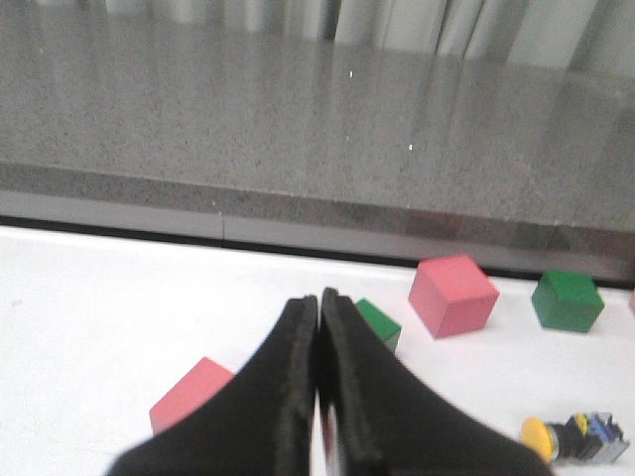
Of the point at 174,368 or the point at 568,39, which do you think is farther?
the point at 568,39

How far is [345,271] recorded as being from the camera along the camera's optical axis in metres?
0.586

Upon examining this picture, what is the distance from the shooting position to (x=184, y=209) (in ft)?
1.845

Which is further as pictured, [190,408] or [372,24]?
[372,24]

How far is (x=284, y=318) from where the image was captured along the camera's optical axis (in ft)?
0.353

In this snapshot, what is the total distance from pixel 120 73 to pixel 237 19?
0.392 m

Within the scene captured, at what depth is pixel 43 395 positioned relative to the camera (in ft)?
1.389

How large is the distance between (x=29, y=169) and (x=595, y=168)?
705mm

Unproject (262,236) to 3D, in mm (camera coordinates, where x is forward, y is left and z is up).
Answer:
(591, 68, -25)

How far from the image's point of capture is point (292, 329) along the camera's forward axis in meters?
0.101

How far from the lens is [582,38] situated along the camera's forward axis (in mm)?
1061

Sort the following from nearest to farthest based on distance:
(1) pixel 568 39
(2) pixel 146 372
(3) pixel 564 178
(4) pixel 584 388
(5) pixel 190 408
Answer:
(5) pixel 190 408, (2) pixel 146 372, (4) pixel 584 388, (3) pixel 564 178, (1) pixel 568 39

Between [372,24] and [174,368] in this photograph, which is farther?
[372,24]

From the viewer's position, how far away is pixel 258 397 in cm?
7.3

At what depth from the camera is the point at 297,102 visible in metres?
0.749

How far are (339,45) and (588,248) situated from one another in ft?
2.260

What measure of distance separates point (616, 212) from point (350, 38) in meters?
0.688

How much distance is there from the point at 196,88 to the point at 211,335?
16.41 inches

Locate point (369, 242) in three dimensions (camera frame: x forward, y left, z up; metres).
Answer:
(0.582, -0.062, -0.032)

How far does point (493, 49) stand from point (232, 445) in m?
1.164

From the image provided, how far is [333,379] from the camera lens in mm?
90

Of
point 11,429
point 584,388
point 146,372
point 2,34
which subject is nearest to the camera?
point 11,429

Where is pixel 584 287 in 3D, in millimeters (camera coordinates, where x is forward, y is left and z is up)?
(530, -288, -77)
